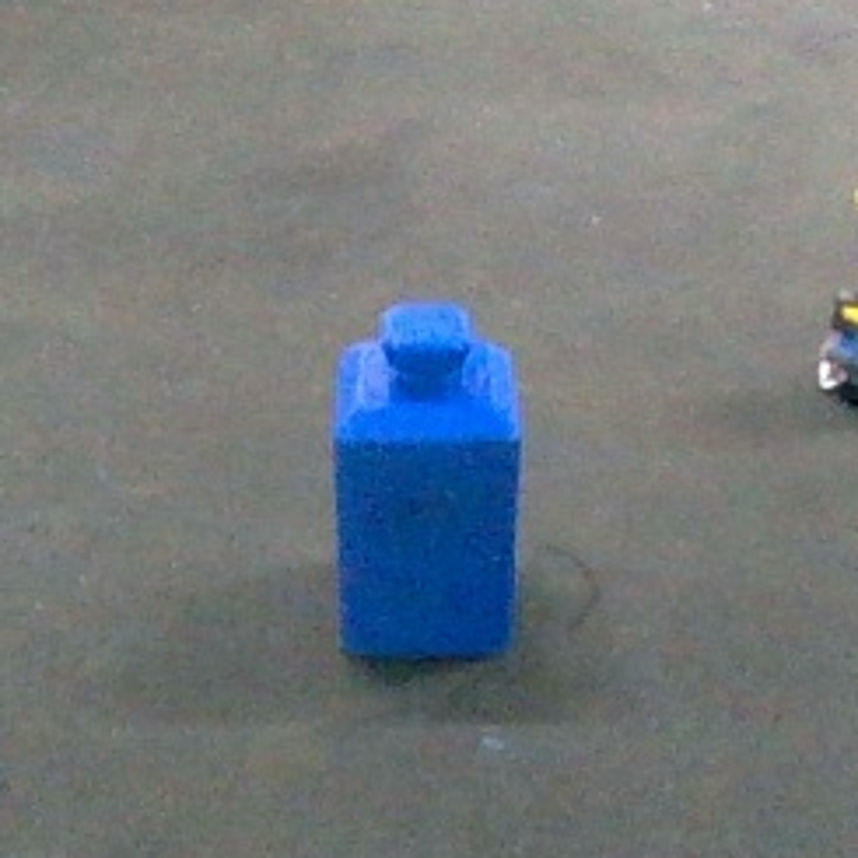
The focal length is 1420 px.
**Is the blue bin at column 425, row 393's width bigger than 0.023 m? (Y/N)**
Y

**Find the distance between the blue bin at column 425, row 393 and the camera. Answer in a sentence.**
Its depth is about 0.352 m.

**Need to know how long the blue bin at column 425, row 393 is before moving on. Tell me briefly.**
Approximately 0.094 m.

